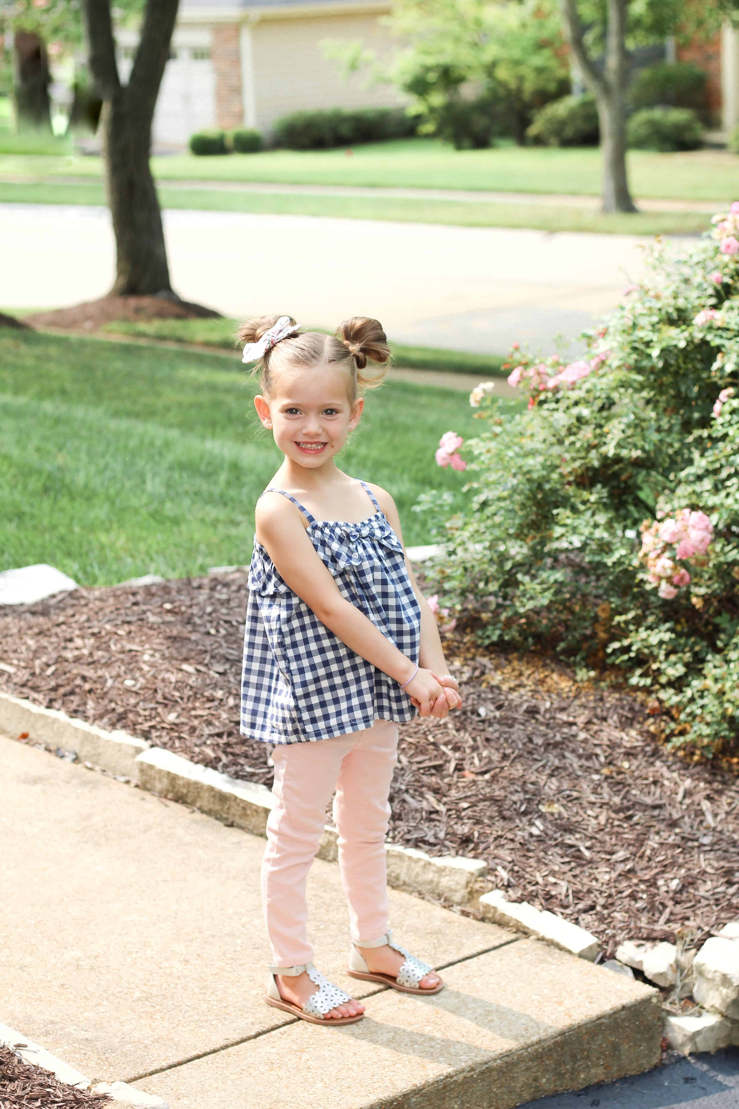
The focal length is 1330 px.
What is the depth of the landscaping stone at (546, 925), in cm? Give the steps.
Edges: (478, 898), (598, 950)
True size: about 32.3 cm
Size in the image = sqrt((598 - 478)^2 + (950 - 898)^2) = 131 px
Depth = focal length * true size / size in the image = 1330 * 32.3 / 131 = 327.9 cm
